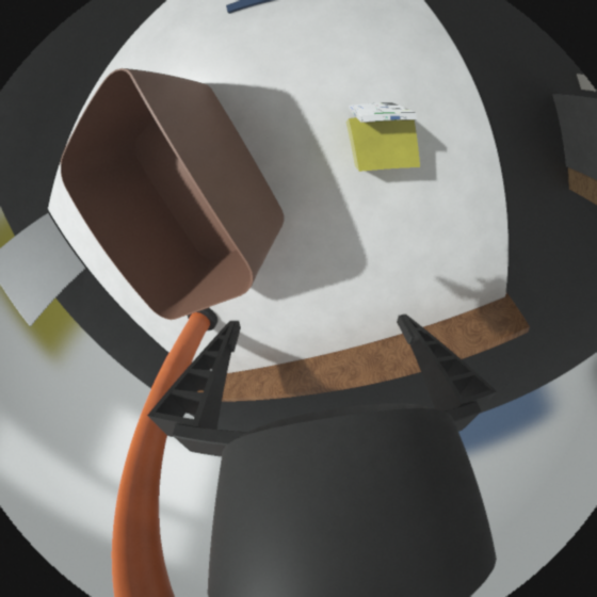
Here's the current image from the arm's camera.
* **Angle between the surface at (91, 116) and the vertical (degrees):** 0 degrees
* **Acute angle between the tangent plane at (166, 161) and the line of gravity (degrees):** 90 degrees
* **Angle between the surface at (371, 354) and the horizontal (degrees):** 90 degrees
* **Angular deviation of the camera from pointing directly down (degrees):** 41 degrees
